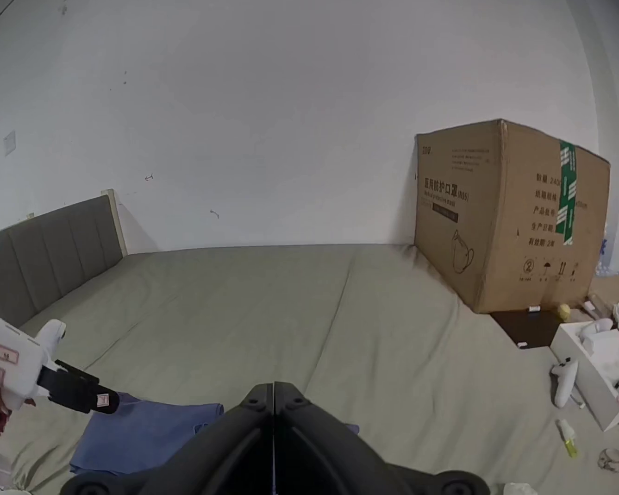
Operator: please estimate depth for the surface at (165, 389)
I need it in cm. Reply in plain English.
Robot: Roughly 37.9 cm.
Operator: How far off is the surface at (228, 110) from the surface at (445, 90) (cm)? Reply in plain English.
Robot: It comes to 96.3 cm.
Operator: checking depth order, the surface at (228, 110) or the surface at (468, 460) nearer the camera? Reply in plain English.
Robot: The surface at (468, 460) sits closer.
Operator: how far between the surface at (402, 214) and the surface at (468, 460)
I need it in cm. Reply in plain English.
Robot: Around 102.1 cm.
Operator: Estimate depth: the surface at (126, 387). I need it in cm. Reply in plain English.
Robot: 36.6 cm.
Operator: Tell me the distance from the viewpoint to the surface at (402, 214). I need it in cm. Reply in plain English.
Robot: About 115.1 cm from the camera.
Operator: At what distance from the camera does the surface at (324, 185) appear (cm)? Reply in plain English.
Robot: I'd say 112.4 cm.
